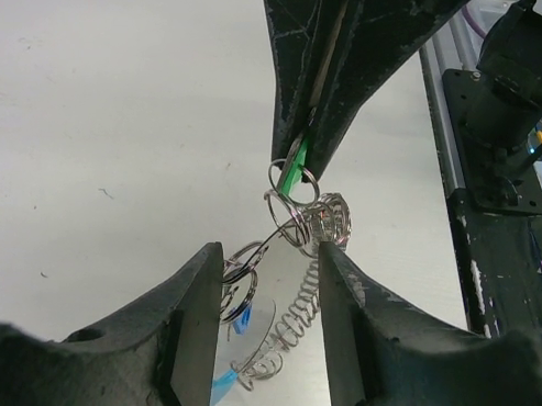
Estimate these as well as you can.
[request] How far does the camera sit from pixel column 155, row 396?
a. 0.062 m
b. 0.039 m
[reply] a
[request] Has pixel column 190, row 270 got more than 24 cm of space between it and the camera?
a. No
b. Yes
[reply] a
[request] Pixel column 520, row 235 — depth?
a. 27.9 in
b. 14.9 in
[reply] b
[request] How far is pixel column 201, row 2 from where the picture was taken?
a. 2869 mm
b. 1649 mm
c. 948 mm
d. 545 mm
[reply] d
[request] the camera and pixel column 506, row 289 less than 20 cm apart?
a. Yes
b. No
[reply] b
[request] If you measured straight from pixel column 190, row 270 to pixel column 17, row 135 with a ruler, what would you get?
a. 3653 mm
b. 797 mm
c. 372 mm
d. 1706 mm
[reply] c
